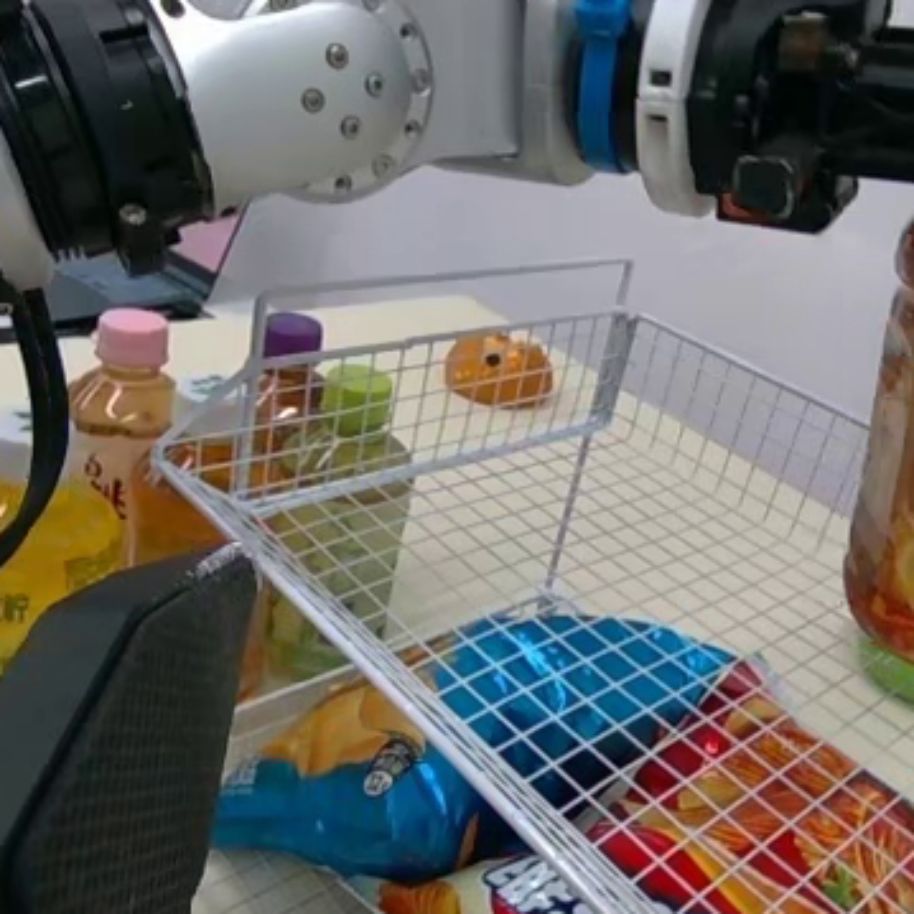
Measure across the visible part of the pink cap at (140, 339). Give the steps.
Actual size ≈ 2.9 cm
Endpoints: (95, 339), (169, 339)
Size in pixels = 169 - 95 = 74 px
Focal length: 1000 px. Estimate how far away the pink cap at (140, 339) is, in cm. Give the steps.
Depth = focal length × actual size / size in pixels = 1000 × 2.9 / 74 = 39.2 cm
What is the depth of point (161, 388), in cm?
41.7
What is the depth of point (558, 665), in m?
0.377
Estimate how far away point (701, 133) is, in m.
0.231
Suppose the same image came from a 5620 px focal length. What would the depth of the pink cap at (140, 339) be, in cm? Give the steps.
Depth = focal length × actual size / size in pixels = 5620 × 2.9 / 74 = 220.2 cm
